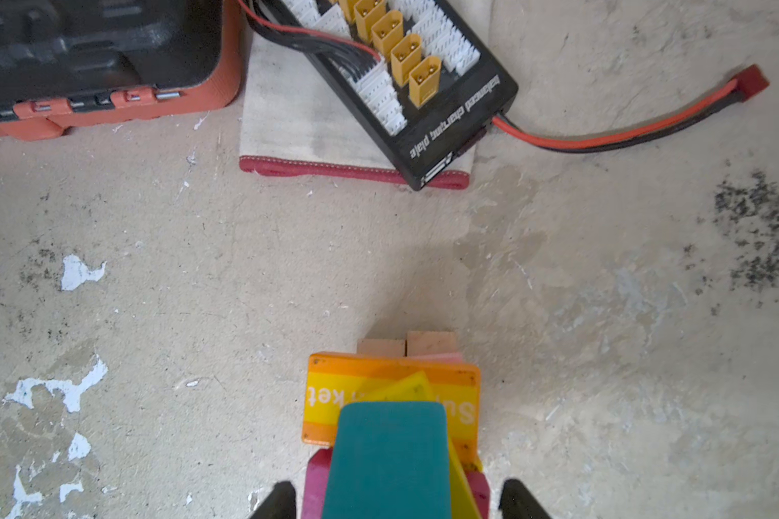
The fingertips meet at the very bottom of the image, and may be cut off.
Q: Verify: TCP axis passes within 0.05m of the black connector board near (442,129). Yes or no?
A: No
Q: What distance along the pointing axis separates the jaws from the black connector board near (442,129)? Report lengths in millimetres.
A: About 127mm
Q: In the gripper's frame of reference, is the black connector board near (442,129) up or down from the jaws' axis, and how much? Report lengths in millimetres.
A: 83mm up
